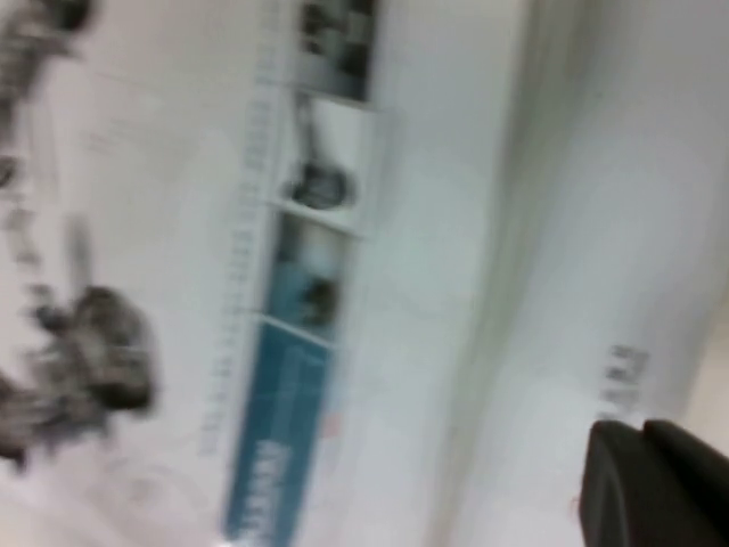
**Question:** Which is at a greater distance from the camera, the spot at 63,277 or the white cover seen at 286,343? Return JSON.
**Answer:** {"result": "spot at 63,277"}

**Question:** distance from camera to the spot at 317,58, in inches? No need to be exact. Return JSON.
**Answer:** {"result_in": 7}

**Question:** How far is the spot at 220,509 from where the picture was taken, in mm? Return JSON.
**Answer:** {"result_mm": 203}

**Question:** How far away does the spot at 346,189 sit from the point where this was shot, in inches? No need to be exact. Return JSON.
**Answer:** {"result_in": 7}

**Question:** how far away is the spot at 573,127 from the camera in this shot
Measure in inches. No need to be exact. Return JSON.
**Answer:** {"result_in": 6}

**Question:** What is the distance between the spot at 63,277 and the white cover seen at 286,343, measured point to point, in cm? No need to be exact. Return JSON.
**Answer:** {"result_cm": 8}

